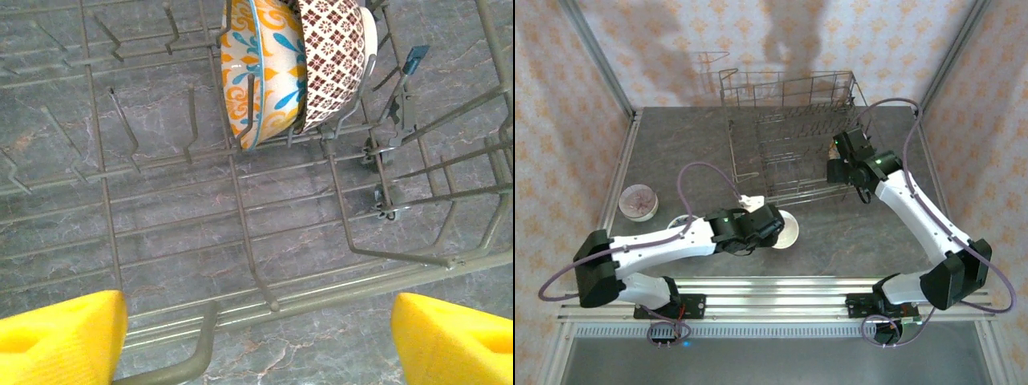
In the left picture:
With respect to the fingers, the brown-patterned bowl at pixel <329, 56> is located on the right.
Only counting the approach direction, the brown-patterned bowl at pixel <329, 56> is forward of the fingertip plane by 14 cm.
